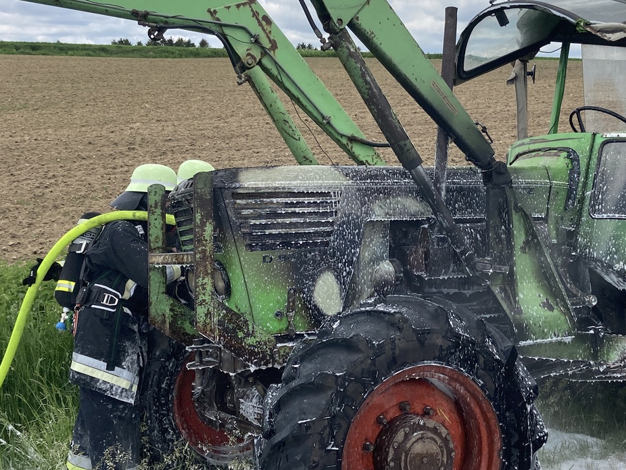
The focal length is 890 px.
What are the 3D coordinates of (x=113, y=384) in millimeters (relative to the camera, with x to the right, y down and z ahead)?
(-1037, 777, 4810)

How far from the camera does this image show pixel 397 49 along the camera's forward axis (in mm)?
3919

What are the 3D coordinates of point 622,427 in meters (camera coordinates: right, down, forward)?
(1.85, 1.15, 5.25)

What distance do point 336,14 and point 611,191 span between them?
186cm

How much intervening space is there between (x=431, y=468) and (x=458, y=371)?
365mm

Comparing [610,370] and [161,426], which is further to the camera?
[161,426]

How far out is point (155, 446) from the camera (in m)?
5.17

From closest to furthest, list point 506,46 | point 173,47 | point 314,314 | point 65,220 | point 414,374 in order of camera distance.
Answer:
point 414,374 < point 314,314 < point 506,46 < point 65,220 < point 173,47

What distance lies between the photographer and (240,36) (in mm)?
5751

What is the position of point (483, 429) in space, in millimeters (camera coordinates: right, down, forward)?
(649, 739, 3397)

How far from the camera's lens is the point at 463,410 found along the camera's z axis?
3.42m

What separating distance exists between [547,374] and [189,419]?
7.06 ft

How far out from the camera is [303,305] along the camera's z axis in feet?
13.1

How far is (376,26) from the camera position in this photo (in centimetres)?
388

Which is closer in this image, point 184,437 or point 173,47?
point 184,437

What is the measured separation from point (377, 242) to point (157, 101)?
21.9m

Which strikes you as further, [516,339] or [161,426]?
[161,426]

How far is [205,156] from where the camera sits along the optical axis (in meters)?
16.1

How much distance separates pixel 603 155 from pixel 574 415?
5.44 ft

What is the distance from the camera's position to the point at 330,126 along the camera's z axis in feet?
19.6

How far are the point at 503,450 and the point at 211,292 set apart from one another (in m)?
1.39

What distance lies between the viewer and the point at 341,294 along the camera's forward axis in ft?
13.3

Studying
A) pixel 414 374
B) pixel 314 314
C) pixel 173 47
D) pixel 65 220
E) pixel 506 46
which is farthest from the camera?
pixel 173 47
